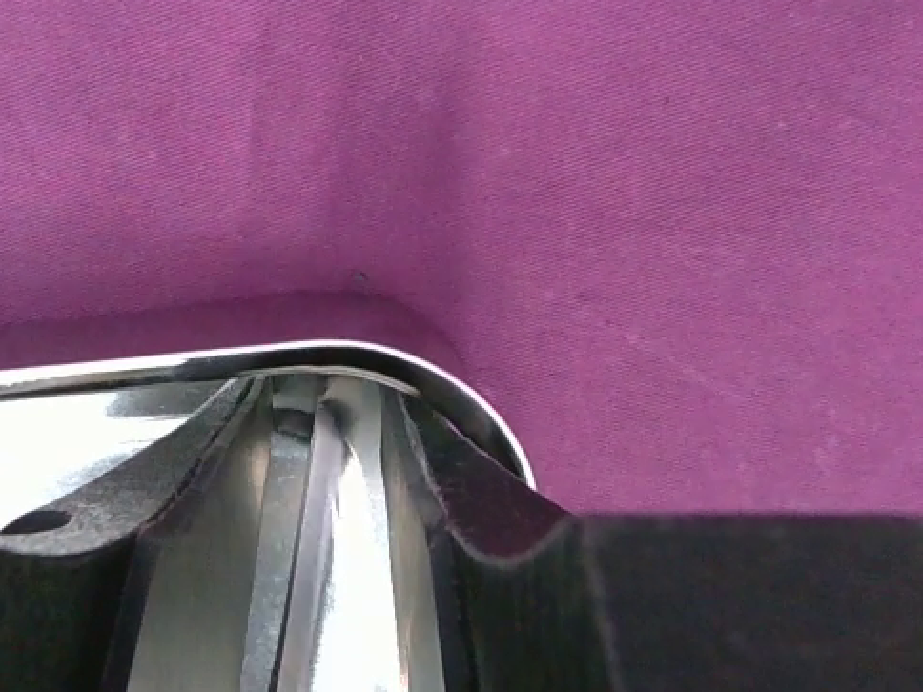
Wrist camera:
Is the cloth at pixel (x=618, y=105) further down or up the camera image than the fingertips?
Up.
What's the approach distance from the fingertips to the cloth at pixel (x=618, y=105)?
26 mm.
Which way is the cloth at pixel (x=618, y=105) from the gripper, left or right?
Right.
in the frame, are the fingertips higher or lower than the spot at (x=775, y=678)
Higher.
